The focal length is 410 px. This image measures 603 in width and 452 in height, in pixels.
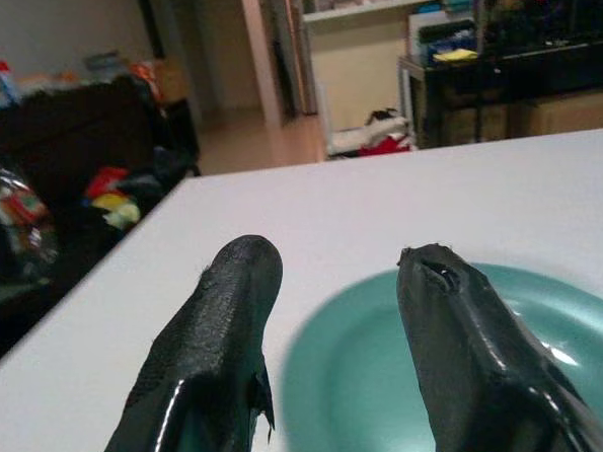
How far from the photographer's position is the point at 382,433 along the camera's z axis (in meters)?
0.227

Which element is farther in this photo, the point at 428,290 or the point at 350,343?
the point at 350,343

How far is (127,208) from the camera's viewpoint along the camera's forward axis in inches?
41.22

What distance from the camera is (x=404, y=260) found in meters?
0.098

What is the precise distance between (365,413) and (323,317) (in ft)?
0.228

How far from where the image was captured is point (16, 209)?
114.2 cm

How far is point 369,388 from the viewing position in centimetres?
25.4

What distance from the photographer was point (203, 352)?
6.1cm

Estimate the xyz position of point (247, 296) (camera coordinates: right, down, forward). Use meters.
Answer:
(-0.009, 0.012, 0.073)

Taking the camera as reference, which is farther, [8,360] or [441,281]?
[8,360]

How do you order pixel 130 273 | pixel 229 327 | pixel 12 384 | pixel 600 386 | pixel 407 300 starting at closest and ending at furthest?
pixel 229 327 < pixel 407 300 < pixel 600 386 < pixel 12 384 < pixel 130 273

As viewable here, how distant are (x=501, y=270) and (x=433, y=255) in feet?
0.768

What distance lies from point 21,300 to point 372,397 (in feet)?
2.906

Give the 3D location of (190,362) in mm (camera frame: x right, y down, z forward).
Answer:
(-16, 20, 60)

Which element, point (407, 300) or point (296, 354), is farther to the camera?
point (296, 354)

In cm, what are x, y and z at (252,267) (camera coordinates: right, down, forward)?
(-1.0, 0.8, 8.2)

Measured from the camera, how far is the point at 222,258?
0.084m

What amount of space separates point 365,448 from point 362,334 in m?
0.081

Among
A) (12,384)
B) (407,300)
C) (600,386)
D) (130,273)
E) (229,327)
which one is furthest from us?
(130,273)

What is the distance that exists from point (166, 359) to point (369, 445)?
0.193 metres

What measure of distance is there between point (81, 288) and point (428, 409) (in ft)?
1.474

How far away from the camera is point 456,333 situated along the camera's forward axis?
6.7cm

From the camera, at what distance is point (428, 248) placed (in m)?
0.089
